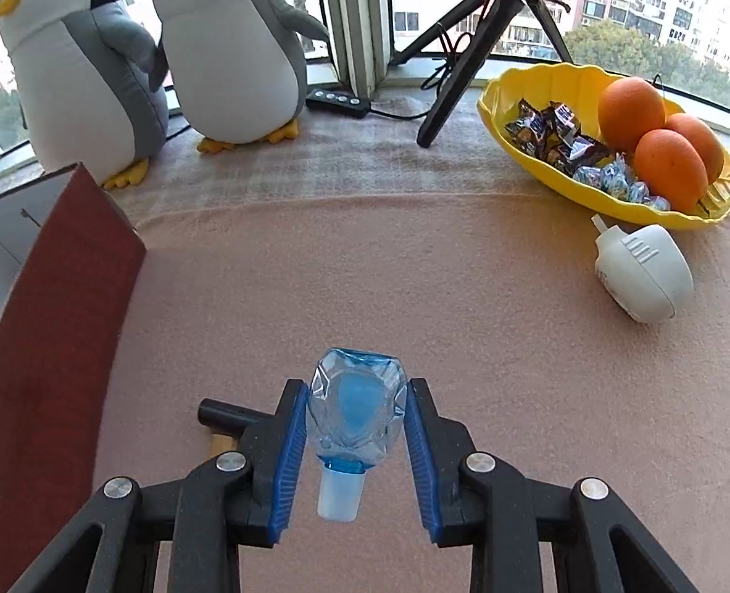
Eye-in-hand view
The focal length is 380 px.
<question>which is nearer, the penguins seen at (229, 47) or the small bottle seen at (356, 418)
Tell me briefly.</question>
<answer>Going with the small bottle.</answer>
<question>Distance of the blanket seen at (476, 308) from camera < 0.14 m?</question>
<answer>Nope</answer>
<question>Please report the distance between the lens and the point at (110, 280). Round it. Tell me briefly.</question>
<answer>Roughly 0.23 m.</answer>
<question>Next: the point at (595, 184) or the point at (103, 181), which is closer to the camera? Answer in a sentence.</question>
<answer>The point at (595, 184) is closest.</answer>
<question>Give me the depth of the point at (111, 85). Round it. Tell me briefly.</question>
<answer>Roughly 0.26 m from the viewpoint.</answer>
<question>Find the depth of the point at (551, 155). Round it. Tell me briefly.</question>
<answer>Maybe 0.27 m.</answer>
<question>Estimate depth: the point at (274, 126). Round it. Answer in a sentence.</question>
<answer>It's roughly 0.32 m from the lens.</answer>
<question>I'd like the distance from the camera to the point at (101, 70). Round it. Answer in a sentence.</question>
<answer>It's roughly 0.24 m from the lens.</answer>
